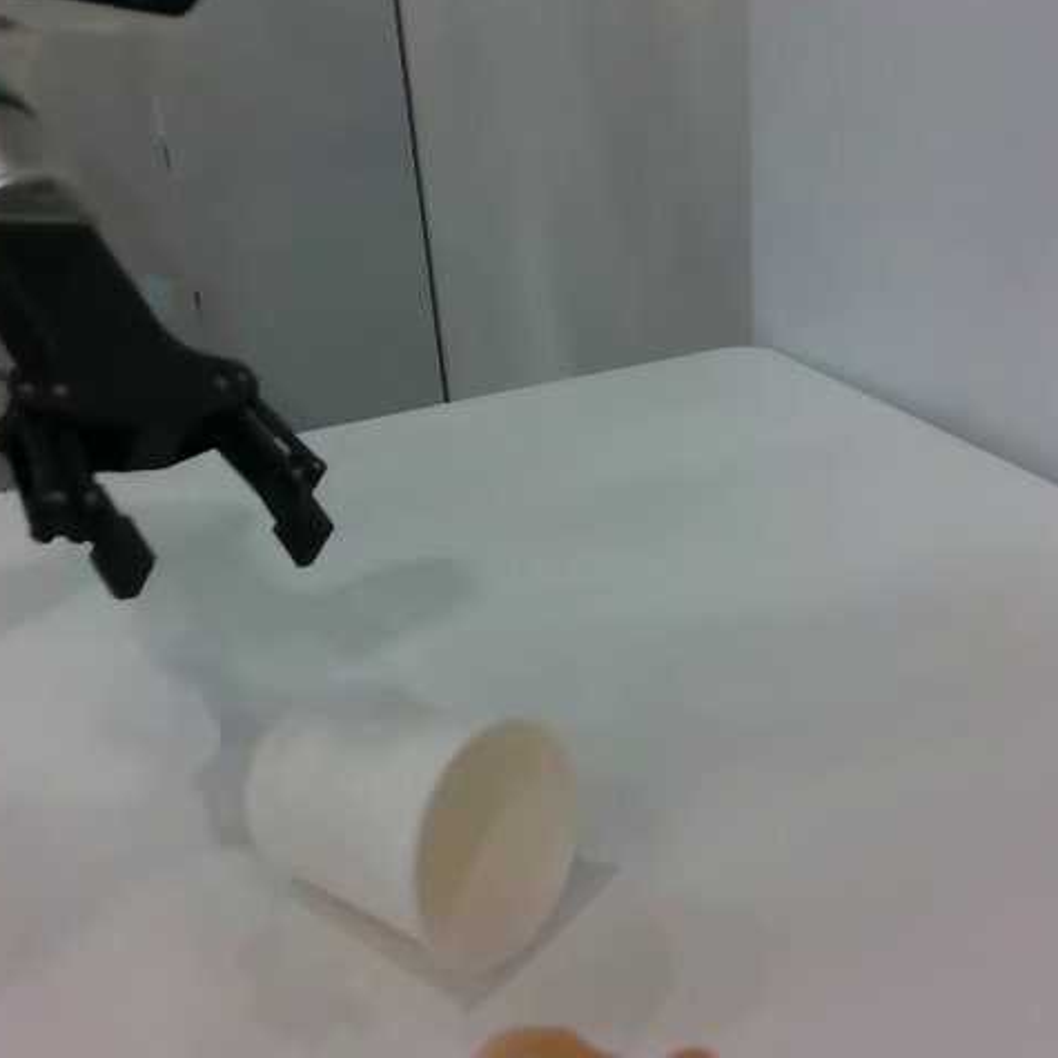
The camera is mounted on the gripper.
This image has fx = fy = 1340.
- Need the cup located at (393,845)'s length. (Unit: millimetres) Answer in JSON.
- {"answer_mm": 100}
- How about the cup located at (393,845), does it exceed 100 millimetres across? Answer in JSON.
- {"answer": false}
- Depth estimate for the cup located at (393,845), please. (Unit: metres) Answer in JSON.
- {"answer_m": 0.379}
